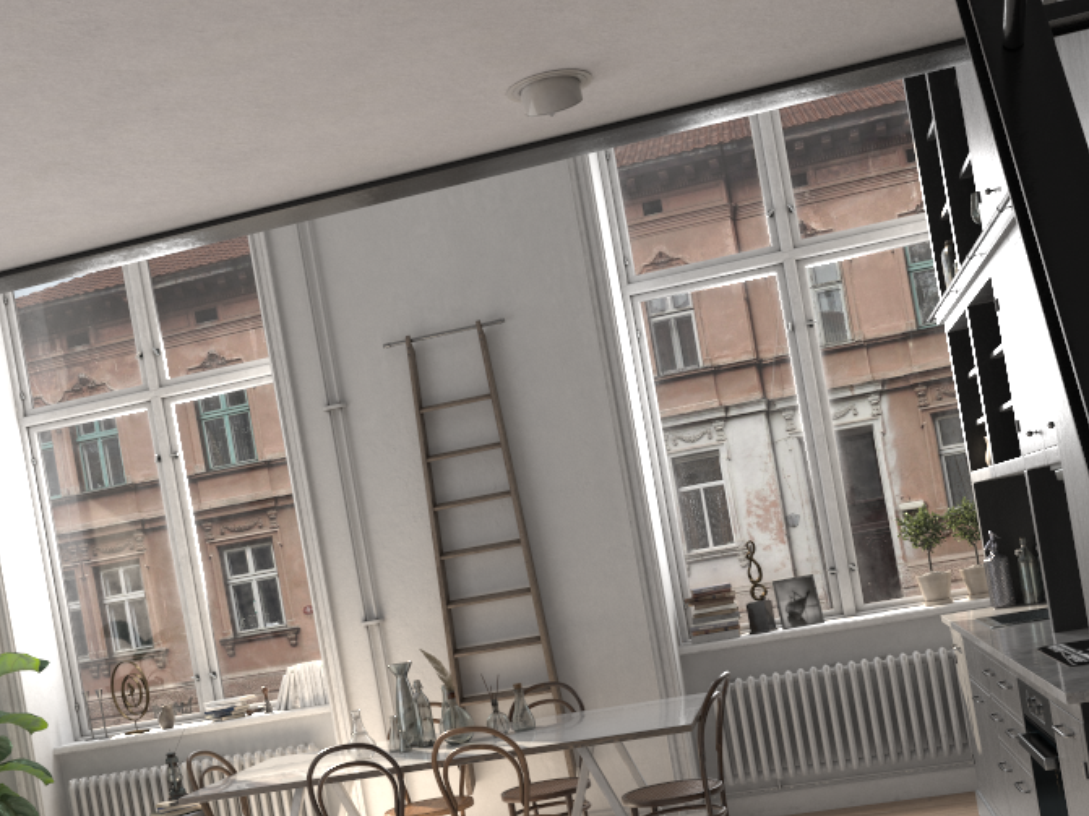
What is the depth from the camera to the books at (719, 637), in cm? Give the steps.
Opposite edges: (691, 639), (741, 633)
Real size parallel to the image plane ≈ 26.2 cm
Apparent size = √((741 - 691)² + (639 - 633)²) = 50 px
Focal length ≈ 1440 px
Distance from the camera = focal length × real size / apparent size = 1440 × 26.2 / 50 = 754.6 cm
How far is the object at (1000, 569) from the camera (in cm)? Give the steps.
Opposite edges: (994, 531), (1003, 608)
Real size parallel to the image plane ≈ 35.1 cm
Apparent size = √((1003 - 994)² + (608 - 531)²) = 78 px
Distance from the camera = focal length × real size / apparent size = 1440 × 35.1 / 78 = 648.0 cm
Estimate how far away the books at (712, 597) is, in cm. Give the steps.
Opposite edges: (685, 601), (734, 595)
Real size parallel to the image plane ≈ 26.3 cm
Apparent size = √((734 - 685)² + (601 - 595)²) = 49 px
Distance from the camera = focal length × real size / apparent size = 1440 × 26.3 / 49 = 772.9 cm
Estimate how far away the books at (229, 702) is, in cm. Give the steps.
Opposite edges: (204, 707), (255, 698)
Real size parallel to the image plane ≈ 29.6 cm
Apparent size = √((255 - 204)² + (707 - 698)²) = 52 px
Distance from the camera = focal length × real size / apparent size = 1440 × 29.6 / 52 = 819.7 cm
